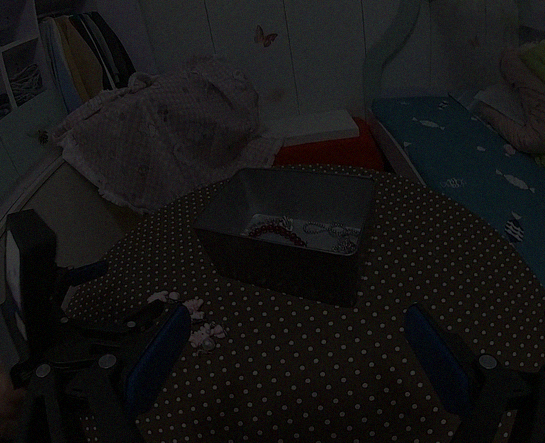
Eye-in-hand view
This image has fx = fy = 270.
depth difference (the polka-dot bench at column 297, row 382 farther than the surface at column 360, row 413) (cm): 3.0
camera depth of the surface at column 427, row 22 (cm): 96.0
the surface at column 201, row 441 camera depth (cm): 14.4
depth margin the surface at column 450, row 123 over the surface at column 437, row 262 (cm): 77.7
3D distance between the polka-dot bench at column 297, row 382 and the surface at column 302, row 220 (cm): 17.4
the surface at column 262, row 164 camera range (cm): 122.5
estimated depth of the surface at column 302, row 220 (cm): 29.6
